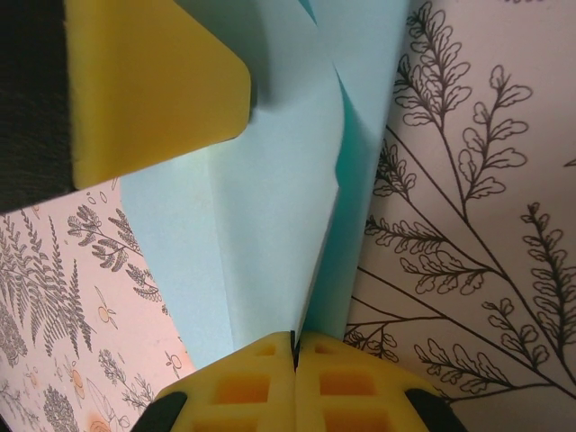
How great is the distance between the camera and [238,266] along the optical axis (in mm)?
99

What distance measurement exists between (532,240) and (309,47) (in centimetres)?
5.7

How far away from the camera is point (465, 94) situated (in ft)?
0.204

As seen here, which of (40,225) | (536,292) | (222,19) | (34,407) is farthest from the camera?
(34,407)

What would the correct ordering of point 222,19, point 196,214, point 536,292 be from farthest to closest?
point 196,214
point 222,19
point 536,292

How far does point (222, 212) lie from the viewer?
3.87 inches

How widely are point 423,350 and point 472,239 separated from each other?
0.089 feet

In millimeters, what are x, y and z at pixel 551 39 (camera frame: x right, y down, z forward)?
(41, -27, 54)

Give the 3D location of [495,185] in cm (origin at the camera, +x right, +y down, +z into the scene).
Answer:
(3.7, -0.5, 6.2)

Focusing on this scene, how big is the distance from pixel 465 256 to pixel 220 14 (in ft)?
0.254

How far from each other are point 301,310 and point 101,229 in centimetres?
10.3

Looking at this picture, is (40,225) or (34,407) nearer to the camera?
(40,225)

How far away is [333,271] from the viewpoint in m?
0.082

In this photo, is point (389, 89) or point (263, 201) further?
point (263, 201)

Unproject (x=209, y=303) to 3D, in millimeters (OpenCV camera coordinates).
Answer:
(-26, 28, 112)

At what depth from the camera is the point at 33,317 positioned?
0.719 feet

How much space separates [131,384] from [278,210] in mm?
127

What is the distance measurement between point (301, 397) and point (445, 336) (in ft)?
0.109

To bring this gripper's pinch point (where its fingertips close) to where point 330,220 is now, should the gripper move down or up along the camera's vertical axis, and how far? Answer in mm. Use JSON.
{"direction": "up", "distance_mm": 34}

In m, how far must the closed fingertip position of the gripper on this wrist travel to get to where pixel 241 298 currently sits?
0.021

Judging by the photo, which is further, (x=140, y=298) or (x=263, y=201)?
(x=140, y=298)

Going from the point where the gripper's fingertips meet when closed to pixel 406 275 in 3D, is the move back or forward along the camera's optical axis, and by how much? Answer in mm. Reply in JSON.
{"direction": "back", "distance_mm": 18}

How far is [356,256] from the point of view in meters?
0.079

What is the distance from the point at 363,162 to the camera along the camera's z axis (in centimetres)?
7.3

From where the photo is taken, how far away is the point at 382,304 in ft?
0.261

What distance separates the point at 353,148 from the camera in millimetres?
73

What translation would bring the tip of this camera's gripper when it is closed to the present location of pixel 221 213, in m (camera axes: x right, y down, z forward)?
(-0.020, -0.036, 0.006)
